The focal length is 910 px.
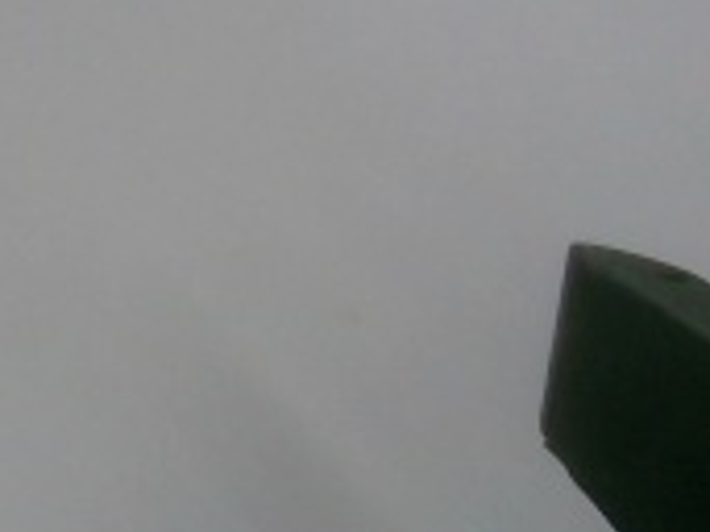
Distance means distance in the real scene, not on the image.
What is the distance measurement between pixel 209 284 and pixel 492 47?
13.1 cm

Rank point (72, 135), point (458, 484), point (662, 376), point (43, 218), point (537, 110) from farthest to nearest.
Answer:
point (537, 110), point (72, 135), point (43, 218), point (458, 484), point (662, 376)

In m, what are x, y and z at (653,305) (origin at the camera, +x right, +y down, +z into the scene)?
(0.027, 0.004, 0.093)

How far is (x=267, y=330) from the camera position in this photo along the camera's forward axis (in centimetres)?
23.5

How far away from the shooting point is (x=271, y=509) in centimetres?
20.7

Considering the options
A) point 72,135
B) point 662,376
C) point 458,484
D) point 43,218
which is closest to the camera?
point 662,376

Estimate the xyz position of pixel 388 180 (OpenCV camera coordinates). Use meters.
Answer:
(0.009, -0.025, 0.270)

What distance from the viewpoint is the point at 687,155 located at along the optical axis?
28.6cm

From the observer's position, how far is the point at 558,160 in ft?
0.923

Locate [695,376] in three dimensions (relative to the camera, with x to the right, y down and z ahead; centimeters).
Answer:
(2.9, 1.0, 8.8)

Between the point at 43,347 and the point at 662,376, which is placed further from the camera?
the point at 43,347

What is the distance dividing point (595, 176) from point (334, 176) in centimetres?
7.4

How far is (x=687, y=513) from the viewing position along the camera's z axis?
89 mm

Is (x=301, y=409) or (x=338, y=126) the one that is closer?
(x=301, y=409)

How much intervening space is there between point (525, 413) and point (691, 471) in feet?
0.467

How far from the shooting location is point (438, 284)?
250mm

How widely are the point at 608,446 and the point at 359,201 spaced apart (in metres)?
0.171

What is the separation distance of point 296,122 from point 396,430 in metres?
0.105

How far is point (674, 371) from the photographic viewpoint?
90 mm

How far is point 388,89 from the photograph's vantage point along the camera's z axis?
0.964ft

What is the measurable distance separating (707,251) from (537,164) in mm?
49

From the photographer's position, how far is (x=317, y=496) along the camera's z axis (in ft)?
0.690
